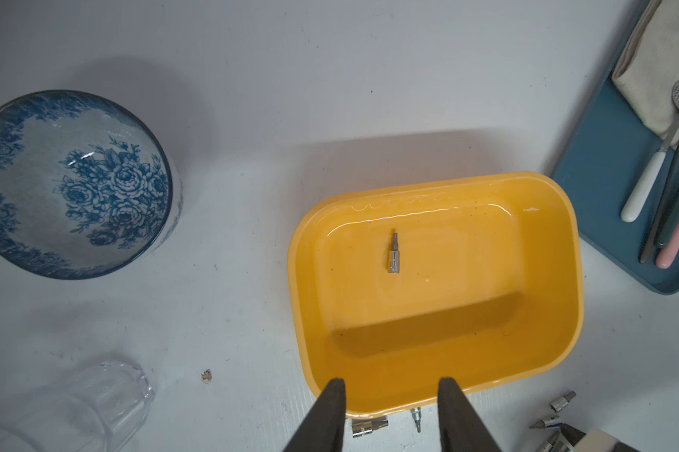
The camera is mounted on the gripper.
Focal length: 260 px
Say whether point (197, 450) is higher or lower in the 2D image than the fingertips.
Lower

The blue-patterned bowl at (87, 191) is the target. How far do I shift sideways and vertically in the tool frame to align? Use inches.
left by 8.9, then up by 0.9

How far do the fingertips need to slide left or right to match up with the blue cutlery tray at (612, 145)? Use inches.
right by 11.6

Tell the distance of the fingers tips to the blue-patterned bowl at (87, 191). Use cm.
26.5

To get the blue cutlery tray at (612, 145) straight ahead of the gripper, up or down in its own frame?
up

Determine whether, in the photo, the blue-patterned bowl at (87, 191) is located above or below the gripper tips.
Above

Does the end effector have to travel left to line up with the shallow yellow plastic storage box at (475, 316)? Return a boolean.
False

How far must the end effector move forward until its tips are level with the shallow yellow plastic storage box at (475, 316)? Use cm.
14.7

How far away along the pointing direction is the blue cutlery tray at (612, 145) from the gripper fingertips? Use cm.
25.7

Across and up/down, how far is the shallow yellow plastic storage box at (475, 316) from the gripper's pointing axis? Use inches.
right by 4.6, then down by 4.5

